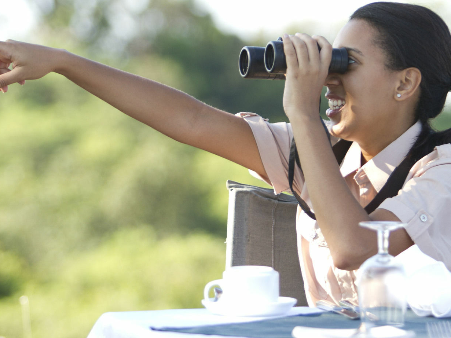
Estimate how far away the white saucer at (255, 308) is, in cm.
577.1
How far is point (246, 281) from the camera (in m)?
5.781
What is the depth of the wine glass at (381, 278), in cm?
562.3
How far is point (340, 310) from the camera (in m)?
5.783
